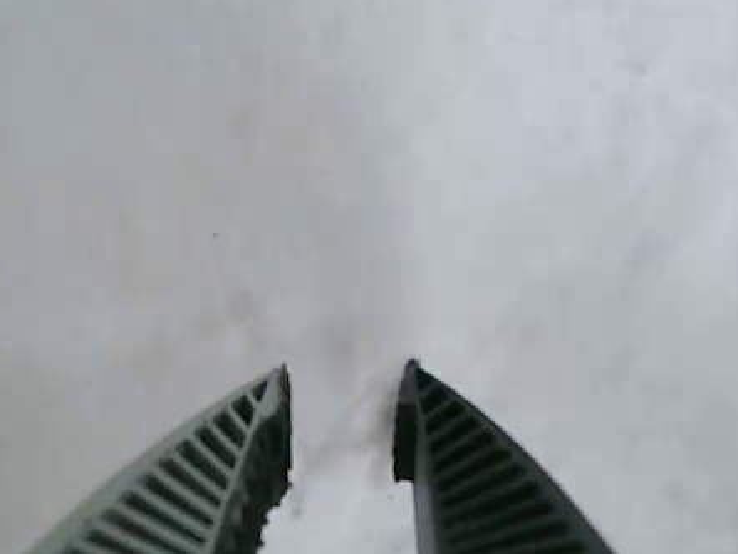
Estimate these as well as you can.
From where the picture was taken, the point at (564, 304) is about 12.9 centimetres away.
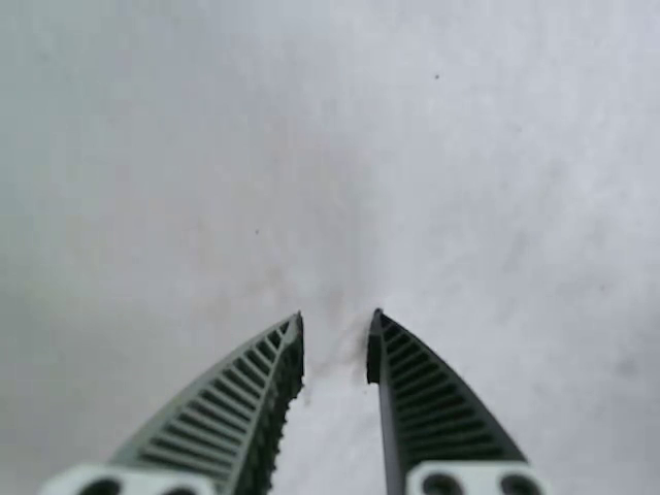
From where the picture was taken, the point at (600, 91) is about 11.7 centimetres away.
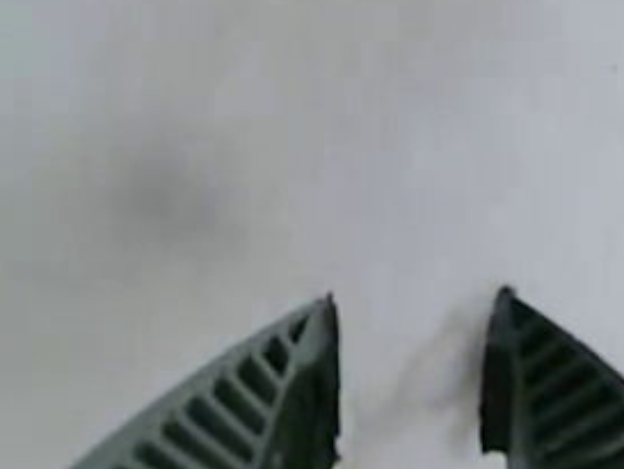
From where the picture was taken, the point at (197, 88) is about 16.1 centimetres away.
